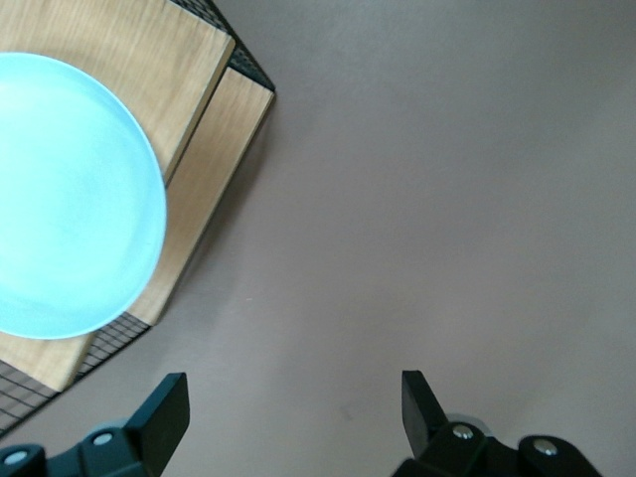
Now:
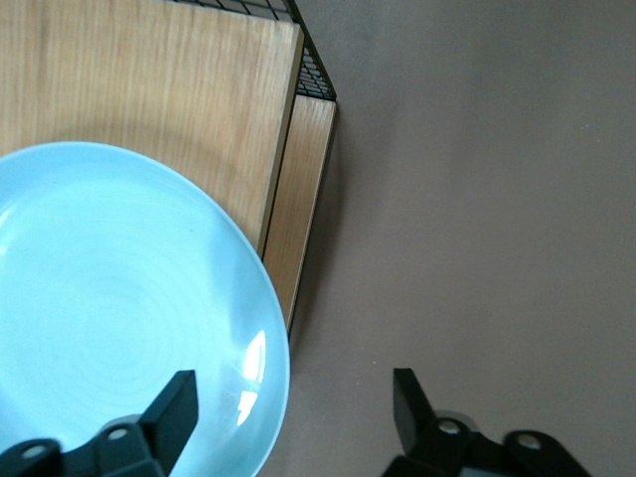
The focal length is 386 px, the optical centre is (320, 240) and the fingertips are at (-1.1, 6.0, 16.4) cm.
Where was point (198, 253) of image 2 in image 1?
[123, 162]
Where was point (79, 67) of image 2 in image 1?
[75, 9]
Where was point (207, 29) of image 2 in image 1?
[171, 17]
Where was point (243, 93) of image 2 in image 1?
[183, 68]
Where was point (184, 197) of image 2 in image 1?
[124, 121]
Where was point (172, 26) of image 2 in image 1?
[148, 6]
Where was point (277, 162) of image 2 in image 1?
[195, 119]
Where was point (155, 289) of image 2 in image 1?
[88, 178]
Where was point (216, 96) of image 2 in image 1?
[164, 63]
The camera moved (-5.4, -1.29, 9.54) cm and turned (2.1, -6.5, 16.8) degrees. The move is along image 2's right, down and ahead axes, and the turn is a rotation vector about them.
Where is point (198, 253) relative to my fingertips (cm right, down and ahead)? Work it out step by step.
Match in image 1: (123, 162)
Lens distortion: small
Corrected for the turn = (123, 162) rotated by (-2.1, 6.5, -16.8) degrees = (164, 231)
Disparity in x = 164 − 198 = -34 px
Pixels from centre = 164 − 320 = -156 px
Depth = (focal length × move right − pixels from centre × move ahead) / disparity = (386 × (-5.4) − (-156) × 9.54) / (-34) = (-2084.4 − (-1488.24)) / (-34) = -596.16 / (-34) = 17.5 cm
Right of the camera = (x − centre x) × depth / focal length = (198 − 320) × 17.5 / 386 = -5.5 cm
Down from the camera = (y − centre y) × depth / focal length = (253 − 240) × 17.5 / 386 = 0.6 cm
Offset = (right, down, depth) − fingertips = (-5.5, 0.6, 17.5) − (-1.1, 6.0, 16.4) = (-4.4, -5.4, 1.1) cm
Between the fingers? no
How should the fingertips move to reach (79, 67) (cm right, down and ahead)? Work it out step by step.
Match in image 1: (75, 9)
Lens distortion: small
Corrected for the turn = (75, 9) rotated by (-2.1, 6.5, -16.8) degrees = (87, 110)
Disparity in y = 110 − 67 = 43 px
Pixels from centre = 110 − 240 = -130 px
Depth = (focal length × move down − pixels from centre × move ahead) / disparity = (386 × (-1.29) − (-130) × 9.54) / 43 = (-497.94 − (-1240.2)) / 43 = 742.26 / 43 = 17.3 cm
Right of the camera ≈ -11.0 cm
Down from the camera ≈ -7.9 cm
Offset = (right, down, depth) − fingertips = (-11.0, -7.9, 17.3) − (-1.1, 6.0, 16.4) = (-9.9, -13.9, 0.9) cm
Between the fingers? no
